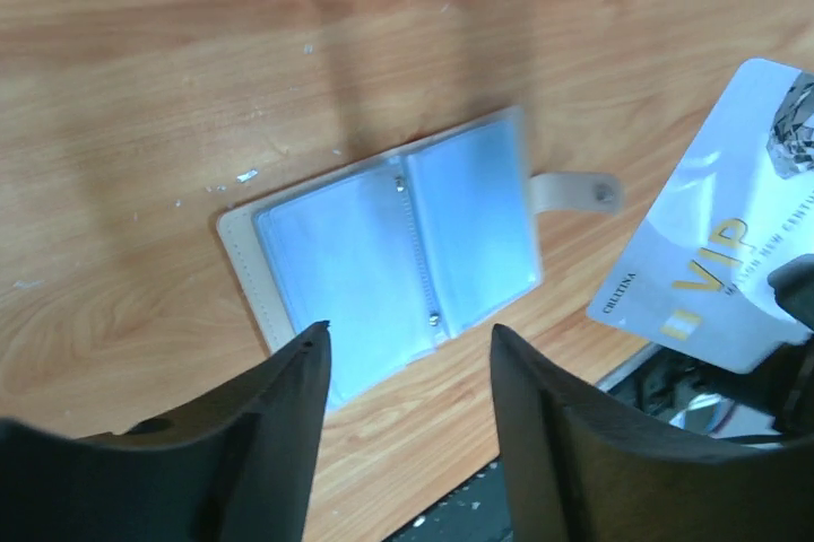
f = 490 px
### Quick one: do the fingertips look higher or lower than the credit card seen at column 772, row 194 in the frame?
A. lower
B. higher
A

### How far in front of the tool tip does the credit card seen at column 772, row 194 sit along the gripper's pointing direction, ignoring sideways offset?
12mm

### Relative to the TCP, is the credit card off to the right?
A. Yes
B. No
A

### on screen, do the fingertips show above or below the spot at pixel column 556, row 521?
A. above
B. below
A

